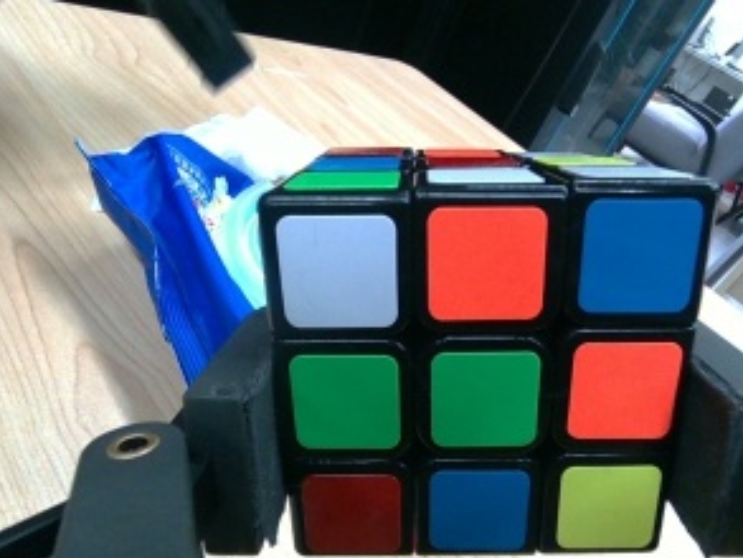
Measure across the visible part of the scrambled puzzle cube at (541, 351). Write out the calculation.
Real span: about 5.7 cm
Edge pixels: (275, 351), (688, 351)
Span in the image = 688 - 275 = 413 px
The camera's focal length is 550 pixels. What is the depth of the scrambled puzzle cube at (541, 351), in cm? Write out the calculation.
Depth = focal length * real span / span in the image = 550 * 5.7 / 413 = 7.6 cm
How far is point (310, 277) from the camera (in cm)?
7.2
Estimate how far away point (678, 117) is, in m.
3.094
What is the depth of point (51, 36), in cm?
34.5
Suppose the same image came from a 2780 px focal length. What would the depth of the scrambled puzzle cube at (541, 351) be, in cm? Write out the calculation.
Depth = focal length * real span / span in the image = 2780 * 5.7 / 413 = 38.4 cm
